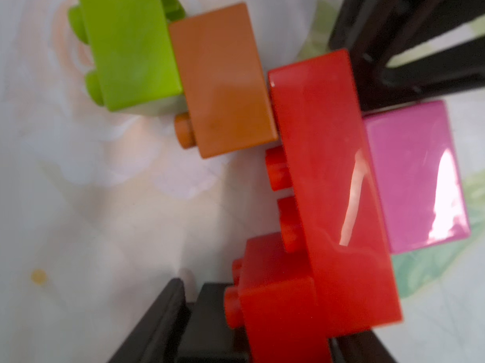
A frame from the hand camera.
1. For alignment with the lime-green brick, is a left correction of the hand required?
Yes.
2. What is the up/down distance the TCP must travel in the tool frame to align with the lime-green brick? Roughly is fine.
Up by 3in.
